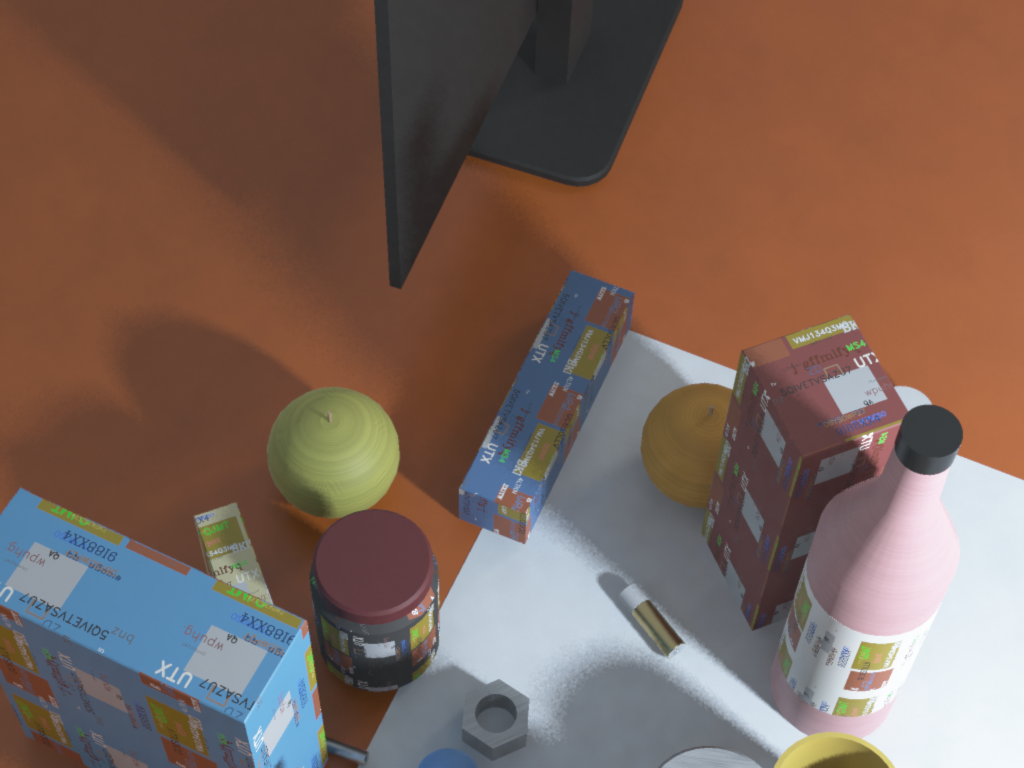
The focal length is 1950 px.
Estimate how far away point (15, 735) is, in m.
1.17
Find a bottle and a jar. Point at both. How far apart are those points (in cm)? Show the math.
Bottle: pixel (871, 586), depth ≈ 101.3 cm
Jar: pixel (376, 600), depth ≈ 110.2 cm
Difference in the image plane ≈ 26.4 cm
Depth difference = 110.2 - 101.3 = 8.9 cm
Total distance = sqrt(difference in the image plane^2 + depth difference^2) = sqrt(26.4^2 + 8.9^2) = 27.9 cm
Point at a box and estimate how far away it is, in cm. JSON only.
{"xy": [794, 456], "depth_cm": 104.3}
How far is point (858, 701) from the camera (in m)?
1.12
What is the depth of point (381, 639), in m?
1.12
